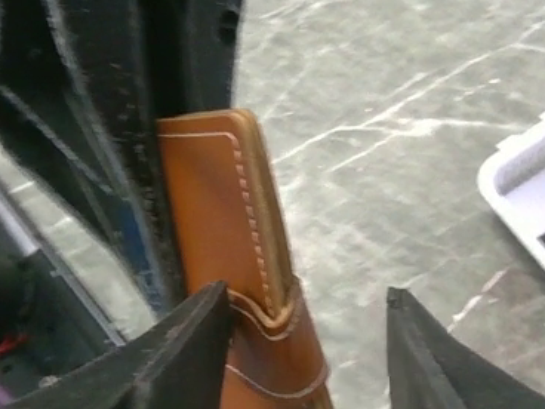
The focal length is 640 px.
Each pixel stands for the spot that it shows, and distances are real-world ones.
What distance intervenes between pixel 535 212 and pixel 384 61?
6.82 inches

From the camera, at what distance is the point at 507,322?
0.398 metres

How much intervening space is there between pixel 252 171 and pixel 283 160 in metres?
0.357

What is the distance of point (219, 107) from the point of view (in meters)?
0.169

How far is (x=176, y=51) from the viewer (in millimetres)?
160

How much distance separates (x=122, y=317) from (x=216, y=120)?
0.363 meters

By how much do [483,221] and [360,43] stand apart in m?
0.180

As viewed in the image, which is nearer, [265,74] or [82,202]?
[82,202]

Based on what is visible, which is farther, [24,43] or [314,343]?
[24,43]

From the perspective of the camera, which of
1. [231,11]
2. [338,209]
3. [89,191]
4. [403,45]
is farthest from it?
[403,45]

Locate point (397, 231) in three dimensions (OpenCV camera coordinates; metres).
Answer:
(0.088, 0.019, 0.442)

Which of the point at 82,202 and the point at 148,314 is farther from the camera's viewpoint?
the point at 148,314

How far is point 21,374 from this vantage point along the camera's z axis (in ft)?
1.530

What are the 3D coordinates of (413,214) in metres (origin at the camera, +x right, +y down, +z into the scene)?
(0.100, 0.007, 0.445)

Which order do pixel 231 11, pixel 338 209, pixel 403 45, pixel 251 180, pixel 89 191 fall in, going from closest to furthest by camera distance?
pixel 251 180 → pixel 231 11 → pixel 89 191 → pixel 338 209 → pixel 403 45

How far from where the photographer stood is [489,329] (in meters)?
0.399

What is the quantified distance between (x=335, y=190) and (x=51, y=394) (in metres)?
0.391

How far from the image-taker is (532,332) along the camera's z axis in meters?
0.391

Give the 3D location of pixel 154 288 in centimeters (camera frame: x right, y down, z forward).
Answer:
(-3.2, 2.3, 17.9)

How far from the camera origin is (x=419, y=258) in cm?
43.0

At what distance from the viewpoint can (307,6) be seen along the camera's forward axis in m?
0.545

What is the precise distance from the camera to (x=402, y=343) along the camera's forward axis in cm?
10.3

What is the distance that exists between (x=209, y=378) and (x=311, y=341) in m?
0.029
